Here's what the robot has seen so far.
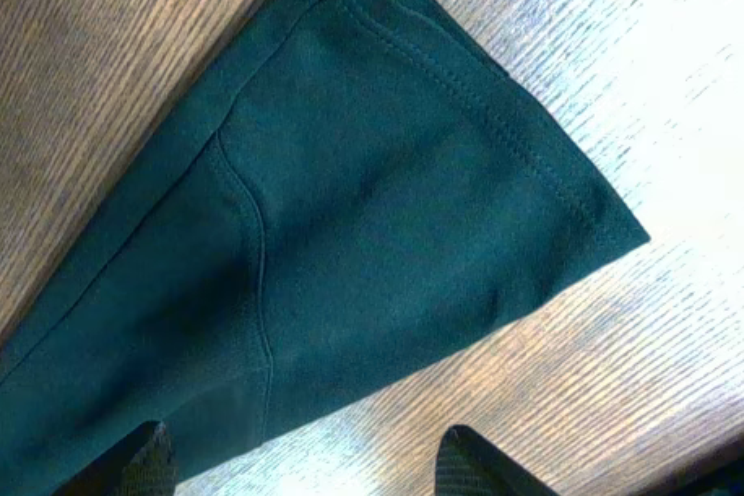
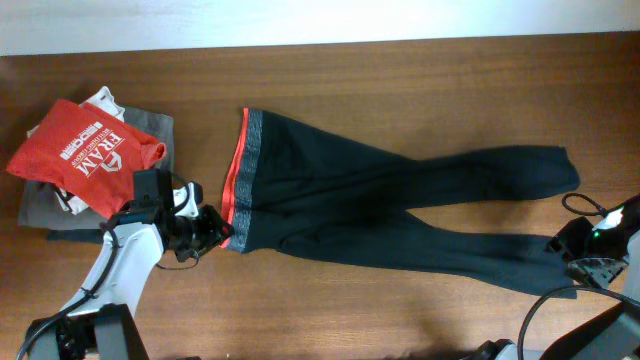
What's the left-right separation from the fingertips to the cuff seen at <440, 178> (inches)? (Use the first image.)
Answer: 1.6 inches right.
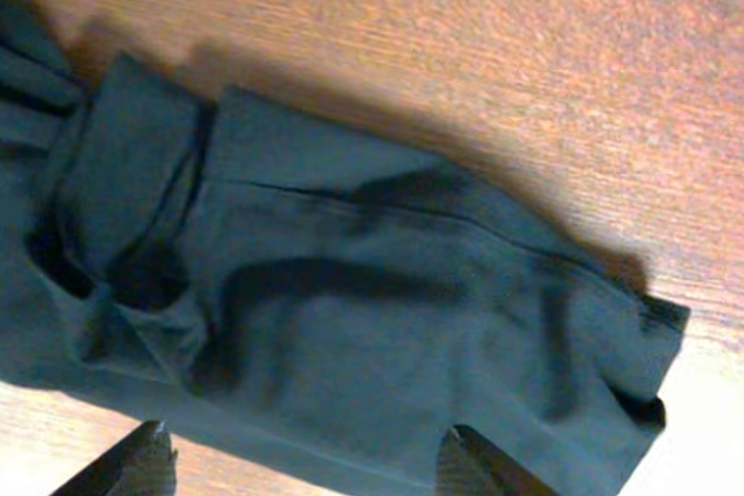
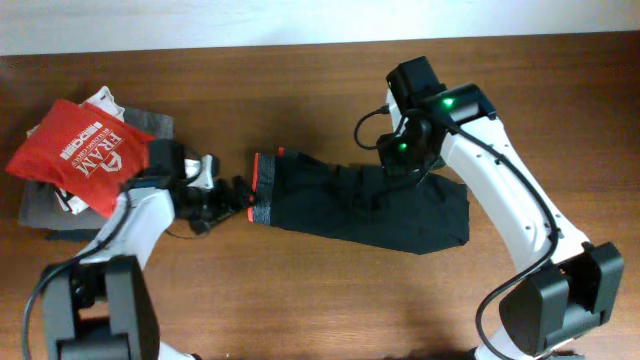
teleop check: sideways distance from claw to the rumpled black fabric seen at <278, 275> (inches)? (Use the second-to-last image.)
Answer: 0.5 inches left.
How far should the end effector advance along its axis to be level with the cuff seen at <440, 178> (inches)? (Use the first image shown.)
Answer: ~3.4 inches.
